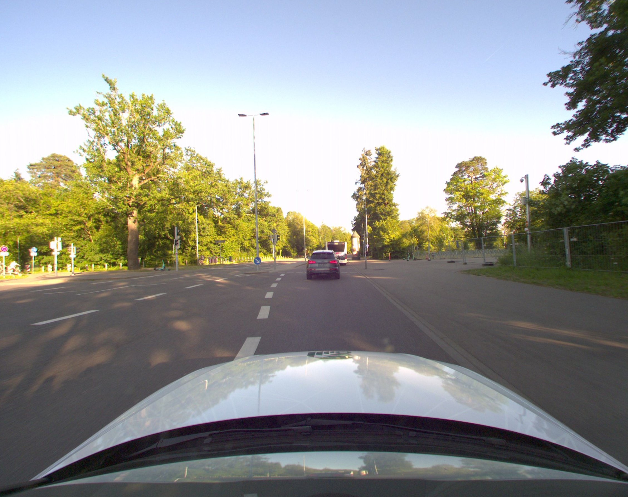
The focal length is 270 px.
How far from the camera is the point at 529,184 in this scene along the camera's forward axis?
17090mm

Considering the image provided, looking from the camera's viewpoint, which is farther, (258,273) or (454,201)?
(454,201)

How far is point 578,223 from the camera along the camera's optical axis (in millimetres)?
11923

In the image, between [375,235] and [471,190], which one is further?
[471,190]

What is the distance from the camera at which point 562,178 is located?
13.1 meters

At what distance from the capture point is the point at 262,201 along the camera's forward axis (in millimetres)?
76398

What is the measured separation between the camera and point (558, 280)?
894 centimetres

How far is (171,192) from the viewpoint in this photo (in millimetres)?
28058

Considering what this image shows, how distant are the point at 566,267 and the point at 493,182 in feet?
190

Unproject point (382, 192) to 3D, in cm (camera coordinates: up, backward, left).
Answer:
(1194, -5849, -1513)

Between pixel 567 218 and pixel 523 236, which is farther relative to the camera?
pixel 523 236

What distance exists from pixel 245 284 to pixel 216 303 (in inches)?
177

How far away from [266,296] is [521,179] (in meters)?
18.4

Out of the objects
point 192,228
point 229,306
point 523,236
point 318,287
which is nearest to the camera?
point 229,306

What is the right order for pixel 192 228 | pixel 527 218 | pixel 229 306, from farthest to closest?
1. pixel 192 228
2. pixel 527 218
3. pixel 229 306

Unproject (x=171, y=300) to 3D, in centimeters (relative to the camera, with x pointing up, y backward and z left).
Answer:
(-163, -881, 452)

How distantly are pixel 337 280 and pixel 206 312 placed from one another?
26.0 feet

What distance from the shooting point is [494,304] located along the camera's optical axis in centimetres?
635

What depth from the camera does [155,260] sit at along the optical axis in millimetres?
40436

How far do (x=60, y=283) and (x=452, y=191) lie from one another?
66.6 meters

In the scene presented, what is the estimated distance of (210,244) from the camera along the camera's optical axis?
54.0m

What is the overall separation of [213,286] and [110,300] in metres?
4.05

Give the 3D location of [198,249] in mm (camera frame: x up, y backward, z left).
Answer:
(-237, -49544, 20731)
